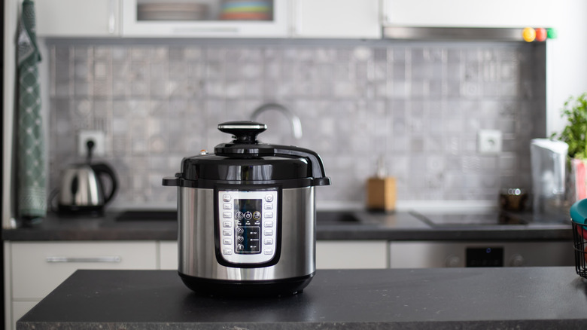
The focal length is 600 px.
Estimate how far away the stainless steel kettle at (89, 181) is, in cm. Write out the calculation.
Endpoints: (88, 140), (88, 211)
Actual size ≈ 28.8 cm
Apparent size = 211 - 140 = 71 px
Distance from the camera = focal length × actual size / apparent size = 600 × 28.8 / 71 = 243.4 cm
